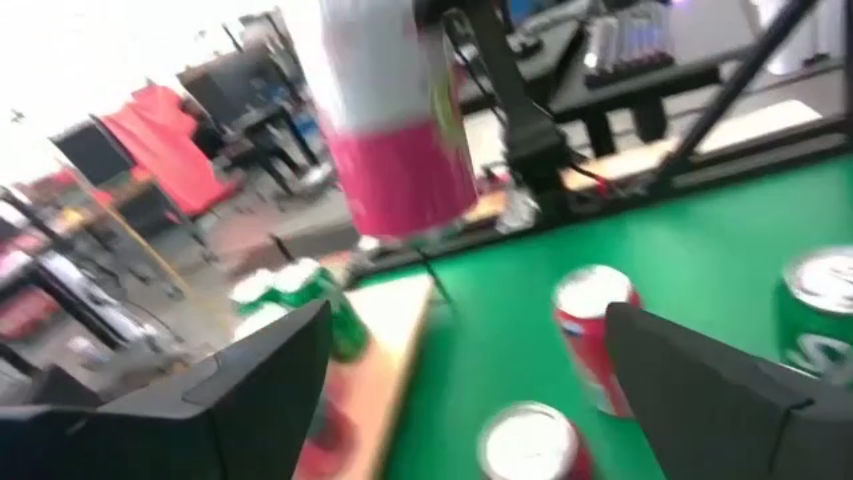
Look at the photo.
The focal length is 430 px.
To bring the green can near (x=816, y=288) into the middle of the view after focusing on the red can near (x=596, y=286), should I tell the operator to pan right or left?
right
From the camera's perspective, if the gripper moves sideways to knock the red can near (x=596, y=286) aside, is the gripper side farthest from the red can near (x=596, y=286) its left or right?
left
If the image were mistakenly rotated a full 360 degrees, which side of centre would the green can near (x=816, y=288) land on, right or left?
right
